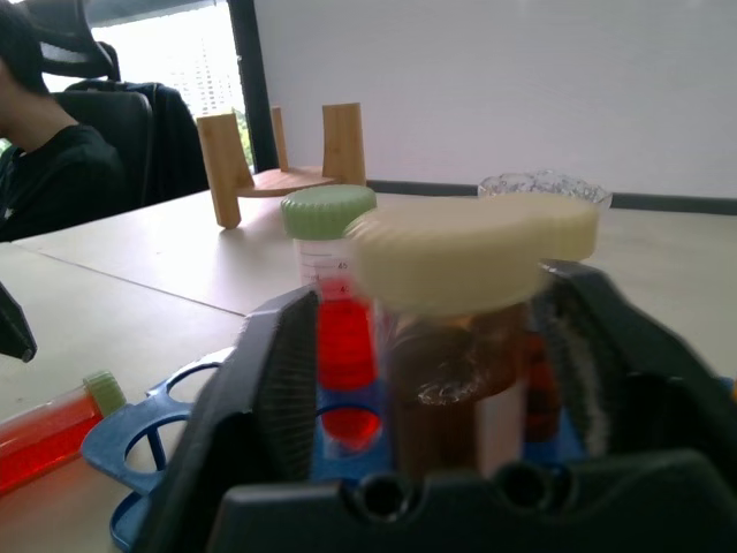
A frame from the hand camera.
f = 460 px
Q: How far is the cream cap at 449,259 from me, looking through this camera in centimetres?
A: It's 8.2 centimetres away.
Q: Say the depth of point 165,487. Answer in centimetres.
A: 6.2 centimetres.
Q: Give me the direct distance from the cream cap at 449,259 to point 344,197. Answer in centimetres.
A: It comes to 9.1 centimetres.
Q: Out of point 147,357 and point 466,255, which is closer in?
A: Pretty sure it's point 466,255.
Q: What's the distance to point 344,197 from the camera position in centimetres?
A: About 16.6 centimetres.
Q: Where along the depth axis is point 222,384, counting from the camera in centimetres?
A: Roughly 6.8 centimetres from the viewpoint.
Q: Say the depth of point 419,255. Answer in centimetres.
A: Roughly 8.2 centimetres from the viewpoint.
